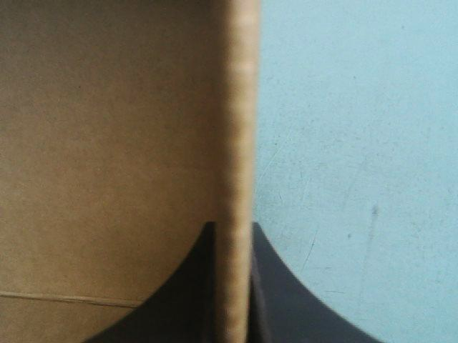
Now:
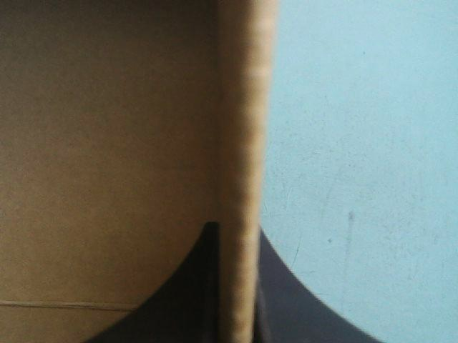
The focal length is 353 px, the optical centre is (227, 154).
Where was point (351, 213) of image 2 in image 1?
[375, 207]
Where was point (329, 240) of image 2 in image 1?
[349, 235]
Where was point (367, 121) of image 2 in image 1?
[401, 105]
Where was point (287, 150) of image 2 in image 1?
[307, 136]
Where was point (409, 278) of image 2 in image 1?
[437, 280]
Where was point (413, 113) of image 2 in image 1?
[457, 97]
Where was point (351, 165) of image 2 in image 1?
[378, 154]
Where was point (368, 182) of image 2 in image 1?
[397, 174]
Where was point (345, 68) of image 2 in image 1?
[379, 45]
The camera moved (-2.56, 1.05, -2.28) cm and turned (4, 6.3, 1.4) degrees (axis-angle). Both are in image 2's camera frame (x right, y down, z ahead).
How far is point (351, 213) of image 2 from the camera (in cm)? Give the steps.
In image 1: (375, 207)
Lens distortion: small
With the camera's turn undone = (375, 207) rotated by (-4, -6.3, -1.4) degrees = (334, 227)
Shift in x = 334 − 351 = -17 px
Pixels from centre = 334 − 227 = 107 px
Depth = (focal length × move right − pixels from centre × move ahead) / shift = (353 × (-2.56) − 107 × (-2.28)) / (-17) = (-903.68 − (-243.96)) / (-17) = -659.72 / (-17) = 38.8 cm
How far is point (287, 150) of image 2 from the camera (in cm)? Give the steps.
In image 1: (307, 136)
Lens distortion: small
With the camera's turn undone = (307, 136) rotated by (-4, -6.3, -1.4) degrees = (267, 159)
Shift in x = 267 − 287 = -20 px
Pixels from centre = 267 − 227 = 40 px
Depth = (focal length × move right − pixels from centre × move ahead) / shift = (353 × (-2.56) − 40 × (-2.28)) / (-20) = (-903.68 − (-91.2)) / (-20) = -812.48 / (-20) = 40.6 cm
